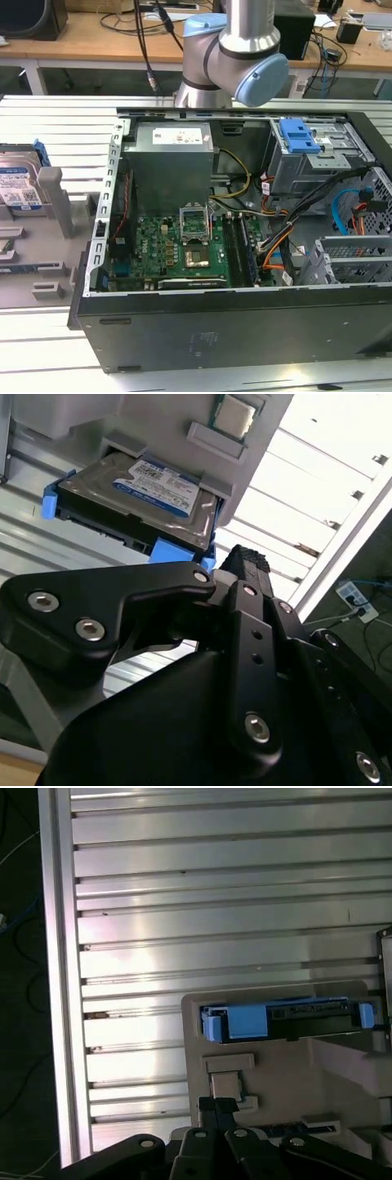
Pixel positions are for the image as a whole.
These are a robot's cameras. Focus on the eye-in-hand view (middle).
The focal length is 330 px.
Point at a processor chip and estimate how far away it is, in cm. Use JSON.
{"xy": [234, 419], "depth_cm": 30.1}
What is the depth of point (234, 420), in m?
0.302
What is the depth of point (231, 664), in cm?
7.8
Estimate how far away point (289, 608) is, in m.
0.130
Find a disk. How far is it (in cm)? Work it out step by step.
Position in the image: (140, 492)
Opposite edges: (75, 474), (211, 531)
Size in pixels = √((211 − 75)² + (531 − 474)²) = 147 px
Actual size ≈ 10.1 cm
Depth = focal length × actual size / size in pixels = 330 × 10.1 / 147 = 22.7 cm
